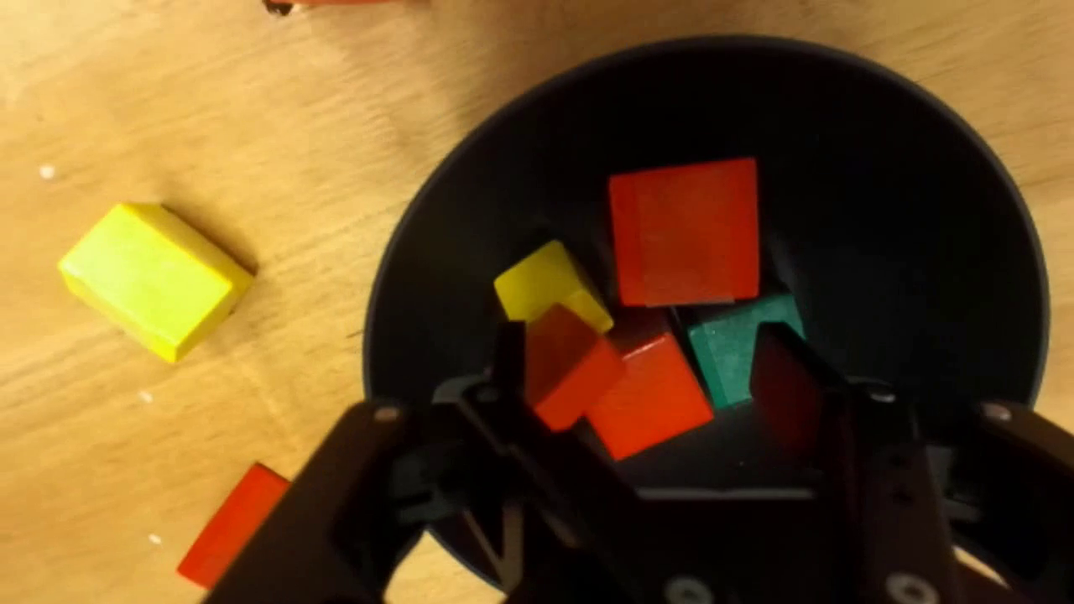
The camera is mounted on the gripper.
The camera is 0.204 metres above the table.
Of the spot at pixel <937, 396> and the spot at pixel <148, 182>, the spot at pixel <937, 396> is higher.
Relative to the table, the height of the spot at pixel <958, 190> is 0.055 metres.
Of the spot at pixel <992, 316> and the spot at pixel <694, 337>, the spot at pixel <992, 316> is higher.
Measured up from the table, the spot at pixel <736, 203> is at 0.041 metres.
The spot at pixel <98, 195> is 0.000 metres above the table.
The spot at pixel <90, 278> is 0.038 metres above the table.
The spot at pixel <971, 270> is 0.051 metres above the table.
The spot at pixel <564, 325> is 0.037 metres above the table.
